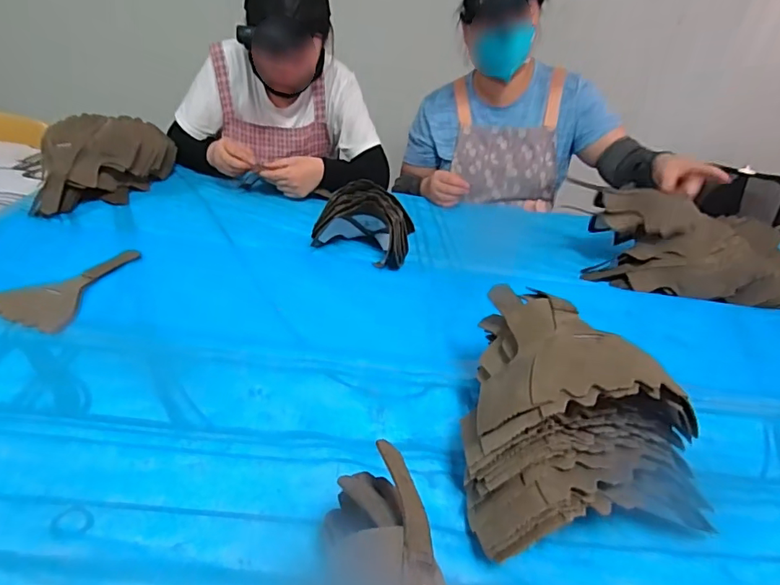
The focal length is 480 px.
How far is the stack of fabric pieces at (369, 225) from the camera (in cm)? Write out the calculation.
Opposite edges: (314, 223), (408, 251)
Physical size ≈ 16.4 cm
Size in pixels = sqrt((408 - 314)^2 + (251 - 223)^2) = 98 px
Distance = focal length * physical size / size in pixels = 480 * 16.4 / 98 = 80.3 cm
